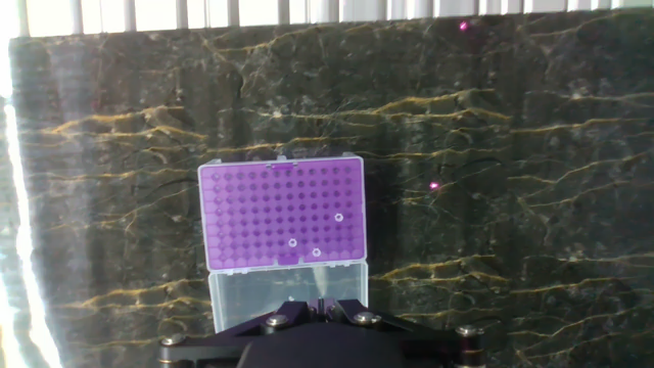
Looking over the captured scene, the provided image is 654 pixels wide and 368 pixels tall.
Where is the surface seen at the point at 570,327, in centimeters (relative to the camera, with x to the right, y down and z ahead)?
(22.0, 13.5, 42.5)

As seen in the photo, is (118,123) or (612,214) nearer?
(118,123)

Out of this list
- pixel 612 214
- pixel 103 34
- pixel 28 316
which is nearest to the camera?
pixel 103 34

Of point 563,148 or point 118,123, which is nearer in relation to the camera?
point 118,123

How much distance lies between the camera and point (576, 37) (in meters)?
0.383

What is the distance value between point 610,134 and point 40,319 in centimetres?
50.6

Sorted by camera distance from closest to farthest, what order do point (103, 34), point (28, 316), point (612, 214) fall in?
1. point (103, 34)
2. point (28, 316)
3. point (612, 214)

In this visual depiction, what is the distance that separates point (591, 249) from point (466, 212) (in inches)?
4.77

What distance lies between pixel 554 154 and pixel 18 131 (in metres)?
0.435

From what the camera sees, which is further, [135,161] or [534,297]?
[534,297]

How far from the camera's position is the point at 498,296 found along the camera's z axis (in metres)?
0.415

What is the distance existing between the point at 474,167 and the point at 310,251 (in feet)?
0.523

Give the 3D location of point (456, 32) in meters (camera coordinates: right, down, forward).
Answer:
(0.102, -0.119, 0.375)

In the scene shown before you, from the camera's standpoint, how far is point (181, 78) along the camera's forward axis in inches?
14.27

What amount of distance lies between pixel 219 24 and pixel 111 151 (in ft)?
0.431

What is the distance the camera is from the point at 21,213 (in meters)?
0.369

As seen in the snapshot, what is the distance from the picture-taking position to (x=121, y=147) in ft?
1.203

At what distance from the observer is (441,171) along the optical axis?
39.2 centimetres

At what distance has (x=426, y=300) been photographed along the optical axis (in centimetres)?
41.0

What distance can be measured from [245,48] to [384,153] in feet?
0.460

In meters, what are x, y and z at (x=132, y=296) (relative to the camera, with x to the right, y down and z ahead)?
(-0.165, 0.098, 0.388)

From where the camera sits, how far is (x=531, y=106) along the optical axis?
38.9cm

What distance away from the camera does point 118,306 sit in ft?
1.274
